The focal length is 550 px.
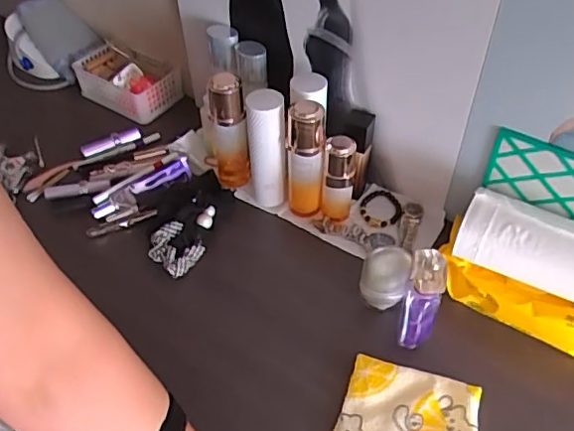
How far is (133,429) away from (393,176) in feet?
1.657

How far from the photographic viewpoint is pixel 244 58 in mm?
740

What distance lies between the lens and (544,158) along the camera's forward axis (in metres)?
0.593

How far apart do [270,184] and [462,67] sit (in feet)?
0.938

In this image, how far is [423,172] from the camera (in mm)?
730

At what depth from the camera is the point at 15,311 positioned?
320 mm

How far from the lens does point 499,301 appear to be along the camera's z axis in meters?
0.601

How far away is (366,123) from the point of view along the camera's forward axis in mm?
685

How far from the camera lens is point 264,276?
0.685 metres

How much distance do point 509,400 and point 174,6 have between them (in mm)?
695

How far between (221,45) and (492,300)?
1.576 feet

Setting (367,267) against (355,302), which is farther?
(355,302)

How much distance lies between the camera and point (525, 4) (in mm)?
576

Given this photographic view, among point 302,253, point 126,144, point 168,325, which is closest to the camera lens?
point 168,325

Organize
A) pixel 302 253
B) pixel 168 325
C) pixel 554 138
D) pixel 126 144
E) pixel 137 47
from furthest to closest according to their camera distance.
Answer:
pixel 137 47
pixel 126 144
pixel 302 253
pixel 168 325
pixel 554 138

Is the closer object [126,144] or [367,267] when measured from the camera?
[367,267]

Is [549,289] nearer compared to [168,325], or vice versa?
[549,289]

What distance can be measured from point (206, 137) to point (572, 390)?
57.2cm

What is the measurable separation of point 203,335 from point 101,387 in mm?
280

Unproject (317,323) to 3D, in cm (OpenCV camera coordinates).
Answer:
(3.5, 12.4, 63.6)

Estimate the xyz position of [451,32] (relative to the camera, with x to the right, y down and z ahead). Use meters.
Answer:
(0.197, -0.219, 0.661)

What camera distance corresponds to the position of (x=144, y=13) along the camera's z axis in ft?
2.938

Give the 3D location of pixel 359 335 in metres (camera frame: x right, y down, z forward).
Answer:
(0.082, 0.134, 0.618)
